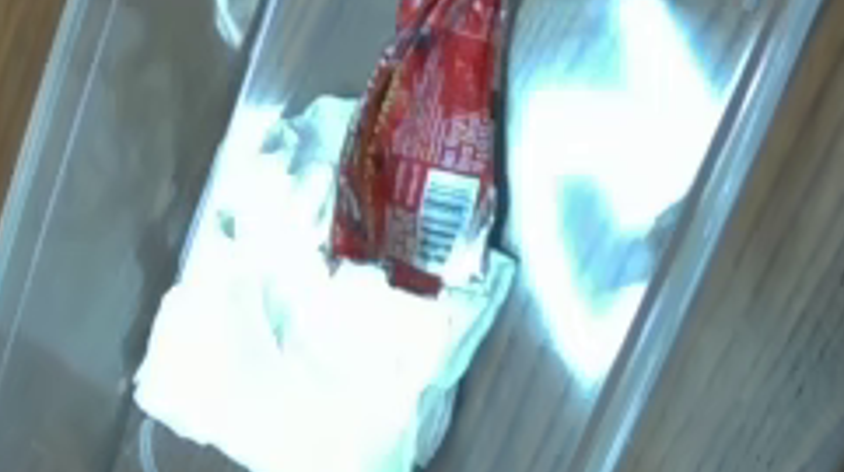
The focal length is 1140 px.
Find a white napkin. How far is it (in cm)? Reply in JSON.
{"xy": [306, 361], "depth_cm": 40.3}
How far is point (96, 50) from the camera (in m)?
0.330
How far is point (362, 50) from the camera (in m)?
0.394
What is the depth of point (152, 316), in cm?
42.9
